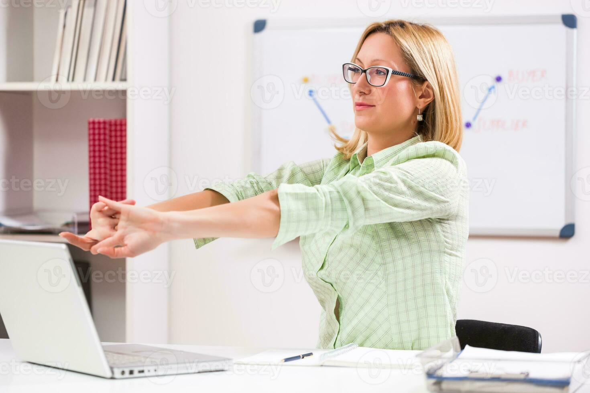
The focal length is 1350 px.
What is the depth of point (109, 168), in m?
4.111
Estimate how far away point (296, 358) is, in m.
2.949
